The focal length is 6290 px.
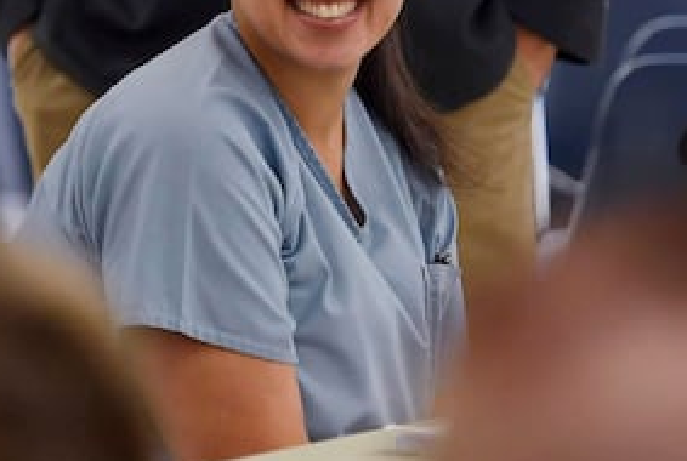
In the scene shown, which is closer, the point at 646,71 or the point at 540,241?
the point at 540,241

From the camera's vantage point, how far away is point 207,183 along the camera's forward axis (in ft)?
18.9

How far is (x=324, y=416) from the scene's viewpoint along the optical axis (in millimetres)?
5793

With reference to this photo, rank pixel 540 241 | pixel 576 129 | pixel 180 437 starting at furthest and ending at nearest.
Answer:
pixel 576 129
pixel 540 241
pixel 180 437

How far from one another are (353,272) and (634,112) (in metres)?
2.92

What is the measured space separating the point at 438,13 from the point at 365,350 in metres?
1.58

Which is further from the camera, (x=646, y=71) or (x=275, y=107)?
(x=646, y=71)

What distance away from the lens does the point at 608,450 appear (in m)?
1.57

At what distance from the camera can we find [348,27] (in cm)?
621

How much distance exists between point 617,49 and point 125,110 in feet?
18.1

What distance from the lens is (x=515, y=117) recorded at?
7.43 meters

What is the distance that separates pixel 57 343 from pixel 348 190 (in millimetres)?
4371

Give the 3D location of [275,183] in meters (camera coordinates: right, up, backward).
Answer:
(-0.06, 0.04, -5.83)

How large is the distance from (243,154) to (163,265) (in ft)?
0.48

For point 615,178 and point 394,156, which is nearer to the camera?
point 394,156

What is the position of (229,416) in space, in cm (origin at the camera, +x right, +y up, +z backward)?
(-10, -17, -563)

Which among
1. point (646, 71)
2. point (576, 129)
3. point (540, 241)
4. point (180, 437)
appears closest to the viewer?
point (180, 437)

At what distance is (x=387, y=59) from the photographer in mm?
6500

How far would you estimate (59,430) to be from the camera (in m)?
1.67

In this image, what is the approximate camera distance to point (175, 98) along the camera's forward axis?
19.2 feet

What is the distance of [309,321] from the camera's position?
582 centimetres

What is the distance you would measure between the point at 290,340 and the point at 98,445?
159 inches

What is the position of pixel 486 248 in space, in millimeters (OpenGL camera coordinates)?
(160, -20, -7008)
